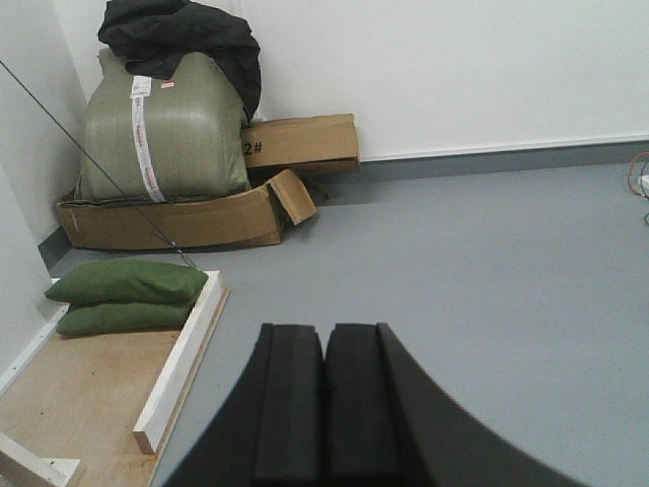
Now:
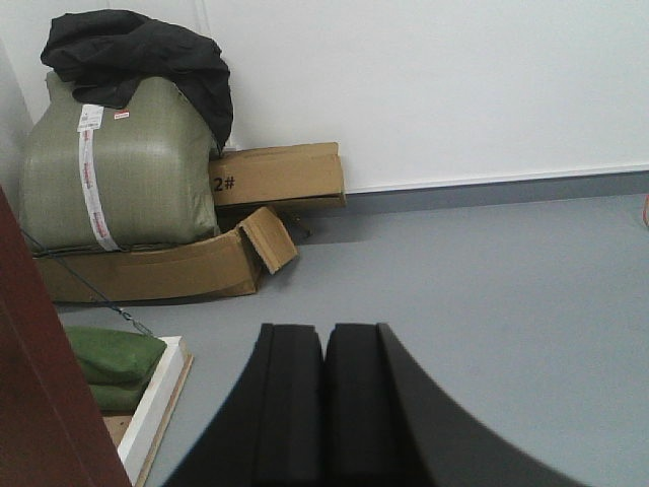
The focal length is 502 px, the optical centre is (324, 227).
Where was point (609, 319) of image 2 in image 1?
[586, 261]
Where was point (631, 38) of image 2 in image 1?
[618, 20]
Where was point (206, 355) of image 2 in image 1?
[239, 289]
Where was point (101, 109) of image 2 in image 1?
[150, 79]
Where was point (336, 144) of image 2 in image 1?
[351, 115]
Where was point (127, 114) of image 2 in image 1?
[172, 84]
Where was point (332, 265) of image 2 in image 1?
[347, 221]
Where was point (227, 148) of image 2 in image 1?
[255, 119]
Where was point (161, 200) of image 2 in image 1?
[202, 158]
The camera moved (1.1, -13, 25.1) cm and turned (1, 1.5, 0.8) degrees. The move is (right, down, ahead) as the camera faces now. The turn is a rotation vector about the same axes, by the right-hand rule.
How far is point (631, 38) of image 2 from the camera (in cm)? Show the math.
Same point in image 1: (618, 20)
Lens distortion: small
Without the rotation = (618, 20) rotated by (-1, -1.5, -0.8) degrees = (596, 29)
Shift in x = 596 - 631 = -35 px
Pixels from centre = 596 - 324 = 272 px
Depth = (focal length × move right - pixels from centre × move ahead) / shift = (502 × 1.1 - 272 × 25.1) / (-35) = (552.2 - 6827.2) / (-35) = -6275 / (-35) = 179.3 cm
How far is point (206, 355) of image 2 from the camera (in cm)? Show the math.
Same point in image 1: (239, 289)
Lens distortion: small
Without the rotation = (239, 289) rotated by (-1, -1.5, -0.8) degrees = (226, 300)
Shift in y = 300 - 355 = -55 px
Pixels from centre = 300 - 227 = 73 px
Depth = (focal length × move down - pixels from centre × move ahead) / shift = (502 × (-13) - 73 × 25.1) / (-55) = (-6526 - 1832.3) / (-55) = -8358.3 / (-55) = 152.0 cm
